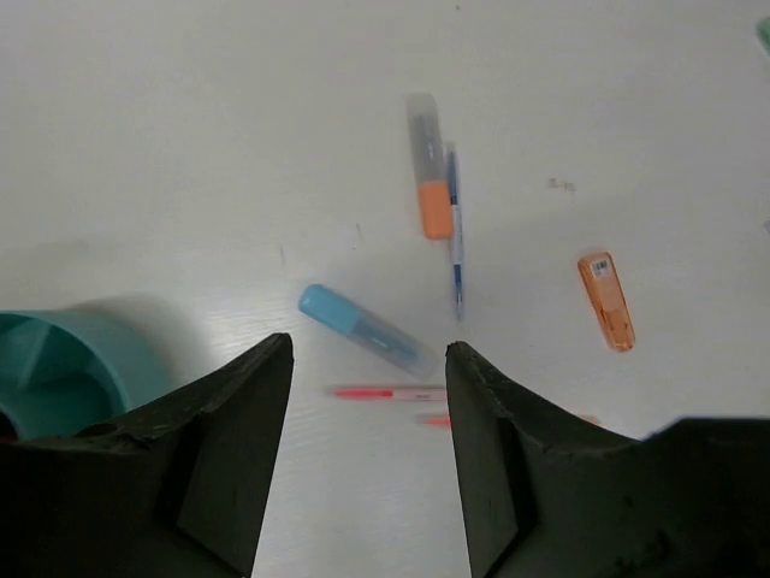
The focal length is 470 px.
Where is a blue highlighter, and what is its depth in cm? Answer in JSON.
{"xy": [321, 304], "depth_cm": 36.2}
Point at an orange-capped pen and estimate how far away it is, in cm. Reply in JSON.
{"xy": [421, 105], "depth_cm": 39.0}
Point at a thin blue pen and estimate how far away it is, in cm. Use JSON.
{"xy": [455, 243], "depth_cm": 38.5}
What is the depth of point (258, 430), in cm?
11.4
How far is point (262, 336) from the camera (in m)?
0.373
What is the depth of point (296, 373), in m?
0.375
